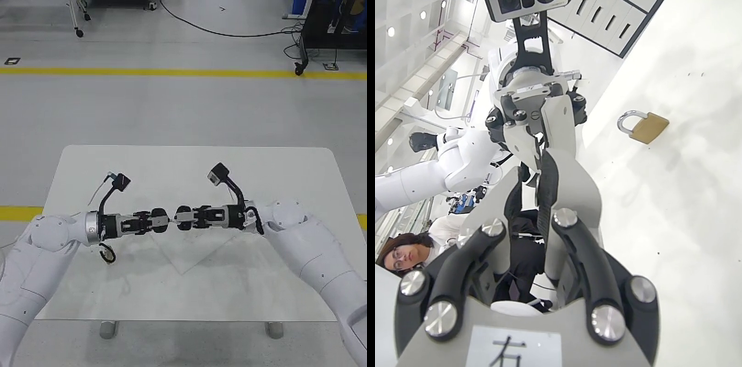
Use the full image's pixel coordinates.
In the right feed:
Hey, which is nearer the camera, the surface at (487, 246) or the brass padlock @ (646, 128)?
surface at (487, 246)
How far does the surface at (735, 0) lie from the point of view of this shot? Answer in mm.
276
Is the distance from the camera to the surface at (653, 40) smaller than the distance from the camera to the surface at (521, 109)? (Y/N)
N
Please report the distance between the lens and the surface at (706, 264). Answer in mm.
228
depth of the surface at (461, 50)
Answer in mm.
5154
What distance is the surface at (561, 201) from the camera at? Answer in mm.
99
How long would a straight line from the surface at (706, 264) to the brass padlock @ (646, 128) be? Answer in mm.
185
